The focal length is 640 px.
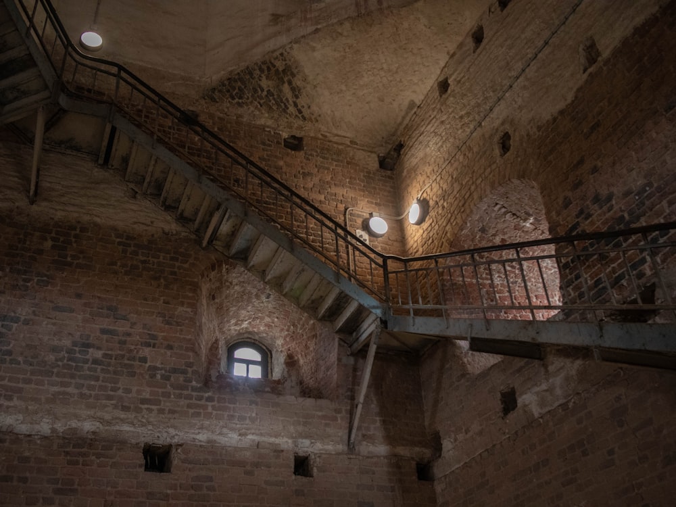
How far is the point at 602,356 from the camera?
6.25 meters

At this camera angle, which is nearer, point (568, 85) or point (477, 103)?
point (568, 85)

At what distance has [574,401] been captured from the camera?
690 centimetres

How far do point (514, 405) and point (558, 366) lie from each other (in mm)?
952

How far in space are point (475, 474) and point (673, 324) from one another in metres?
3.86

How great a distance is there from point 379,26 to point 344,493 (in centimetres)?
759

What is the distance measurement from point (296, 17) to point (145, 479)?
25.9ft

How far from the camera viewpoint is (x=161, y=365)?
8234 millimetres

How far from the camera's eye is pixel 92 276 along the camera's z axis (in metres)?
8.53

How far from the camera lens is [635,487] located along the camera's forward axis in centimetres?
600

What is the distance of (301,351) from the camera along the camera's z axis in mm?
10438

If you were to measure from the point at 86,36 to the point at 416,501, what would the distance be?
28.7 ft

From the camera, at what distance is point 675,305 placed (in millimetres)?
5047

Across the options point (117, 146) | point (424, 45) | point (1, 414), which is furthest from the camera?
point (424, 45)

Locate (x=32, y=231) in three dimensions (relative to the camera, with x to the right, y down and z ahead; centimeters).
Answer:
(-409, -29, 859)

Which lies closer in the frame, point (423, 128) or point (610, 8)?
point (610, 8)

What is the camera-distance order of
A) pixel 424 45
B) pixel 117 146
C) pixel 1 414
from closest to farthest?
pixel 1 414, pixel 117 146, pixel 424 45

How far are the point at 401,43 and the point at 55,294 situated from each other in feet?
22.9

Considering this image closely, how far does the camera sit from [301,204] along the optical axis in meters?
10.9

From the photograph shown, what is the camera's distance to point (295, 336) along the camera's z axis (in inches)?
415

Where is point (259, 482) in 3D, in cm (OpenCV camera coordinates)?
(-96, 281, 788)

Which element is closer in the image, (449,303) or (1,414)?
(1,414)

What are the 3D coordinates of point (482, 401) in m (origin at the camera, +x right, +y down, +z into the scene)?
(1.87, 1.92, 8.31)
